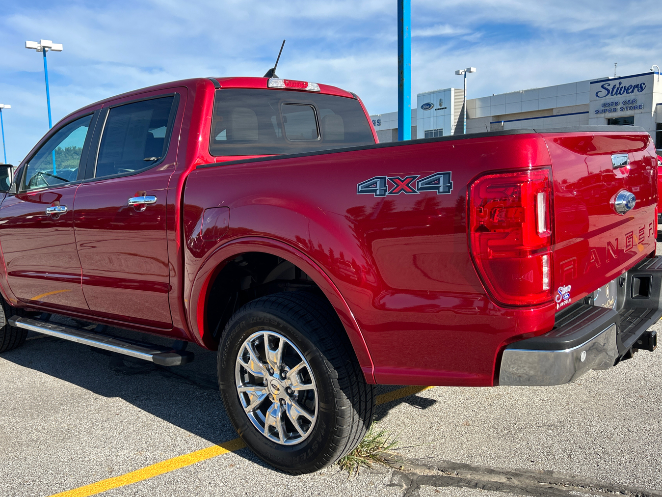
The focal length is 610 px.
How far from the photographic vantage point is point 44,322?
4.52 m

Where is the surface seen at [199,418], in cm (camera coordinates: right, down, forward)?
(-82, 106, 378)

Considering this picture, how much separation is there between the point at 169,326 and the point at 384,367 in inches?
60.3

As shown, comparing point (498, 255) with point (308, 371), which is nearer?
point (498, 255)

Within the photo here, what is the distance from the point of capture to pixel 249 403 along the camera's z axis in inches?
127

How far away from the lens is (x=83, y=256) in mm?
4037

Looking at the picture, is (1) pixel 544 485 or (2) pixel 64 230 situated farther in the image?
(2) pixel 64 230

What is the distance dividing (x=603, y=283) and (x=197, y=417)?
2474 millimetres

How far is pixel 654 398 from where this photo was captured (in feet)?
12.5

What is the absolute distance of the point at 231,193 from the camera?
310cm

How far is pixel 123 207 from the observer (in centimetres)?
366

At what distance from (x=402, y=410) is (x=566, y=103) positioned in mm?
41392

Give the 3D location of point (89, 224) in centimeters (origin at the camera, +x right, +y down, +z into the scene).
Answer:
(-158, -16, 392)

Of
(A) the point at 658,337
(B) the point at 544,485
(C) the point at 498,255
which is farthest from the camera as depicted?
(A) the point at 658,337

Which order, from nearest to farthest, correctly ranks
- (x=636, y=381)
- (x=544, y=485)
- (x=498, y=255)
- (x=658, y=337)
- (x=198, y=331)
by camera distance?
(x=498, y=255)
(x=544, y=485)
(x=198, y=331)
(x=636, y=381)
(x=658, y=337)

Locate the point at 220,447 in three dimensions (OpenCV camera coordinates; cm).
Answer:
(-62, 111, 338)

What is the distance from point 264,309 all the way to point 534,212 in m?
1.36

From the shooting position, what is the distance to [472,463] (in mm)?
3093

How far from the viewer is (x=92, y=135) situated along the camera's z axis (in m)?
4.23

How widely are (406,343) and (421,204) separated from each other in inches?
23.9

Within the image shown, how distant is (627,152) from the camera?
3.13 m

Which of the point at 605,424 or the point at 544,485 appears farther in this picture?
the point at 605,424

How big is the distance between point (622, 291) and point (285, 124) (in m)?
2.35
